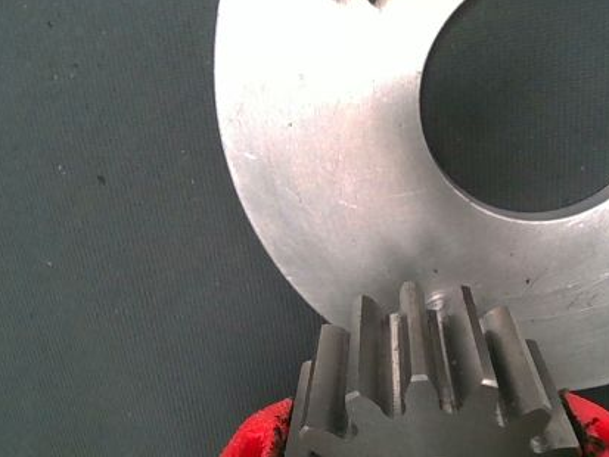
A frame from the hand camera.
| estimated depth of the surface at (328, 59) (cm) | 11.8 |
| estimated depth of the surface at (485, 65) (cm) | 11.9 |
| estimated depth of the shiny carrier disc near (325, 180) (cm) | 12.5 |
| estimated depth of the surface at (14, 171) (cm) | 14.7 |
